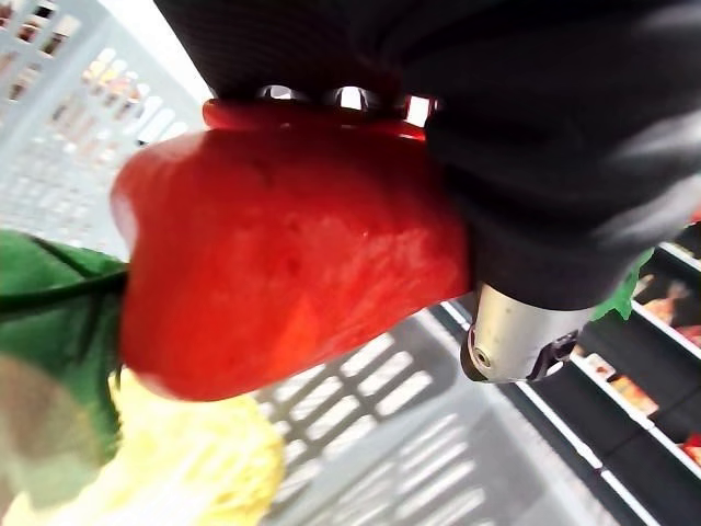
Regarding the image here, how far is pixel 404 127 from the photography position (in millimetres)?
89

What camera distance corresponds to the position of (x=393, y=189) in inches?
2.68

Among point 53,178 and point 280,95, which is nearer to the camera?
point 280,95

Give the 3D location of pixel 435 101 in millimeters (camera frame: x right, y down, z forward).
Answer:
(13, -30, 59)

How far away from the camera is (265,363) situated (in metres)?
0.062

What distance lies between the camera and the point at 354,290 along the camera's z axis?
66mm

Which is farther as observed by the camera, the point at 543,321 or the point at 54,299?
the point at 543,321

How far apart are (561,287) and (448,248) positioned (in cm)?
2.6

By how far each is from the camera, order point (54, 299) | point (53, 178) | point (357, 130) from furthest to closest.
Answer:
1. point (53, 178)
2. point (357, 130)
3. point (54, 299)

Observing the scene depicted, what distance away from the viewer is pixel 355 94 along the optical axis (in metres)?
0.124

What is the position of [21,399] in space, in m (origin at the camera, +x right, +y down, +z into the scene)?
(-0.051, 0.019, 0.049)

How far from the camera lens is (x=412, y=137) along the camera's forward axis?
8.4 cm

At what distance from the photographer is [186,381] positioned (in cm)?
5.6

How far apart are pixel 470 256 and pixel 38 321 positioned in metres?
0.083

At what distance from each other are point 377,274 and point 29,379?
5.9 cm

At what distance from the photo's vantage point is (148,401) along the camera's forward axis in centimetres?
16.4

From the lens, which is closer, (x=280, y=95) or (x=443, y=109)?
(x=443, y=109)

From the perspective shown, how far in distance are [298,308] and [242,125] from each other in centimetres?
4.5

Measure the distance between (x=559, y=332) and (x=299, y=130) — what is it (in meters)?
0.083

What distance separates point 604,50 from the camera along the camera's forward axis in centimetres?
4.0

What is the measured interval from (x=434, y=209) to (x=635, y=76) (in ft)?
0.123

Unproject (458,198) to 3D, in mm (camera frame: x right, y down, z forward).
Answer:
(21, -16, 71)

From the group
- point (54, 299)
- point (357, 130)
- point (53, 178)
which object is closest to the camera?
point (54, 299)
